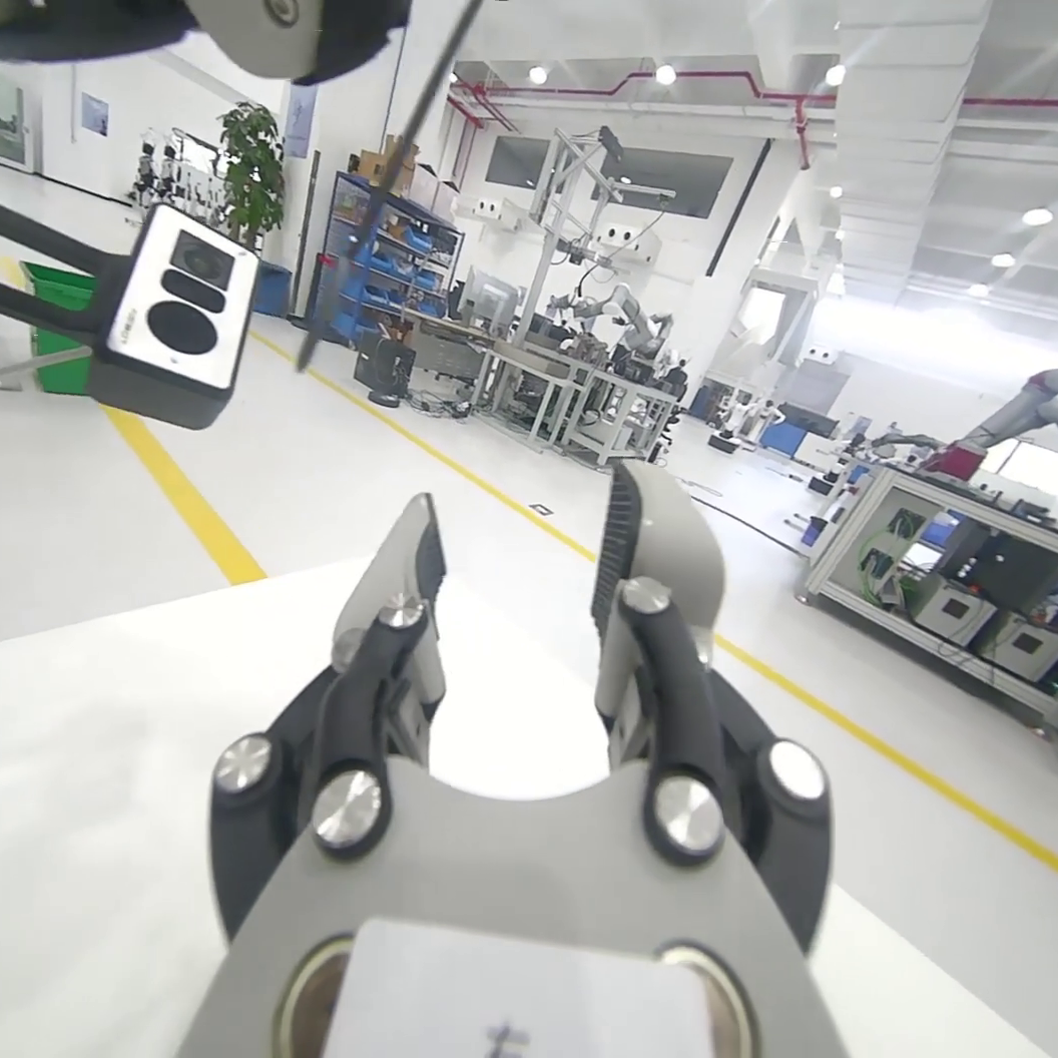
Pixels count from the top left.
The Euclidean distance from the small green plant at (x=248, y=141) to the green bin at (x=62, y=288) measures 3.52 m.
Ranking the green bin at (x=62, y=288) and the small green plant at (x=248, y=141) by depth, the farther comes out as the small green plant.
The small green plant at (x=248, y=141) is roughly 0.55 m across.
